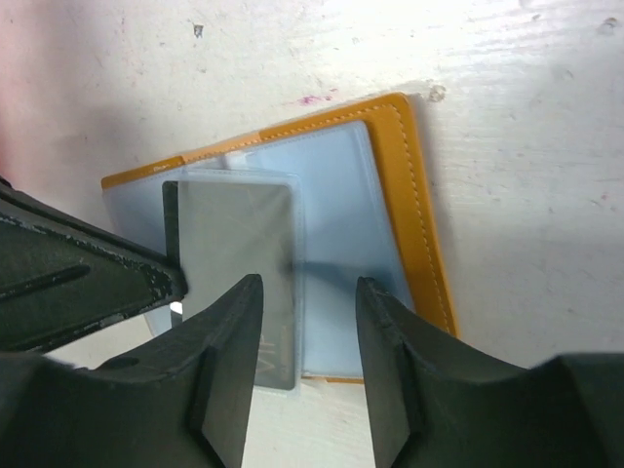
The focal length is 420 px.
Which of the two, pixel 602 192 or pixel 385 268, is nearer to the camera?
pixel 602 192

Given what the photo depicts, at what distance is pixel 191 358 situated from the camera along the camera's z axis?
0.076 metres

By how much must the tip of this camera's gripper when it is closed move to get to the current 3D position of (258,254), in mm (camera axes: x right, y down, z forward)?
(-20, -10, 17)

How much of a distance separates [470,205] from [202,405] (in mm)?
96

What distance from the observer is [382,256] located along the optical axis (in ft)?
0.480

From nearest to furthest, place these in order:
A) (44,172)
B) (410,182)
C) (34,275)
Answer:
(410,182) → (34,275) → (44,172)

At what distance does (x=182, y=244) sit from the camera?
178mm

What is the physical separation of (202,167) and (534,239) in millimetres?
127

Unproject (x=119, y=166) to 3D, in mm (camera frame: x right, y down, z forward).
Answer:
(-94, -33, 208)

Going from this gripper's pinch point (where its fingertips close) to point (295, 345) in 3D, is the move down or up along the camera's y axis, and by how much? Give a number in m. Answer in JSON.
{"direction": "down", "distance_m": 0.029}

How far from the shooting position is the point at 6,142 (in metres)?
0.254

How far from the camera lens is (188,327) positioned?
96 mm

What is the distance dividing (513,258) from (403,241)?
3.4 centimetres

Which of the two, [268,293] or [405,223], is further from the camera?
[268,293]

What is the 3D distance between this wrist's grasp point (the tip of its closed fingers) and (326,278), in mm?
13

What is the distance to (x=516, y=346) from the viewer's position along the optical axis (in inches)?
5.32

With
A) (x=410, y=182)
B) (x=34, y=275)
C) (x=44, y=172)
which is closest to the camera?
(x=410, y=182)

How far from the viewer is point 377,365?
0.340 ft

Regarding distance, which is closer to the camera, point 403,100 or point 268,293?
point 403,100

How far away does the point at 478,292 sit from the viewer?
136 mm

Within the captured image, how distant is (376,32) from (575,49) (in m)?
0.054

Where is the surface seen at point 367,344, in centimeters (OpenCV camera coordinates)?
(1.6, 3.3, 12.6)

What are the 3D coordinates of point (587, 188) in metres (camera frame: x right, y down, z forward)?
(0.074, -0.012, 0.112)

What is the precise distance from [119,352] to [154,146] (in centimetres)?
14.1

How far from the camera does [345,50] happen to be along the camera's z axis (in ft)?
0.440

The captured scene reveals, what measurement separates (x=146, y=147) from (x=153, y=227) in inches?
1.54

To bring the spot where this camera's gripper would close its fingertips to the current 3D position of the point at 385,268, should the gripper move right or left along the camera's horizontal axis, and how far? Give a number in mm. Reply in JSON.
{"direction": "right", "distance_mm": 27}
